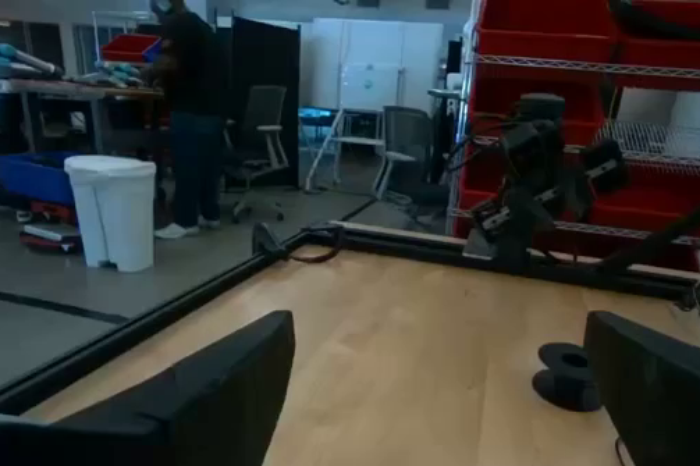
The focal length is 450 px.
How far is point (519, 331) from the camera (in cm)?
55.6
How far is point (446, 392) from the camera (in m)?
0.425
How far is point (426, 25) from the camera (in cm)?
460.6
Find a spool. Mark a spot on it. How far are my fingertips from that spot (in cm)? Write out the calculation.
Where the fingertips would meet: pixel (442, 332), depth ≈ 11.0 cm
Spool: pixel (562, 383), depth ≈ 41.4 cm
Forward = object depth − fingertip depth = 41.4 − 11.0 = 30.4 cm
Right of the fingertips ≈ 13.9 cm
Down from the fingertips ≈ 10.0 cm
Distance = √(forward² + right² + down²) = √(30.4² + 13.9² + 10.0²) = 34.9 cm
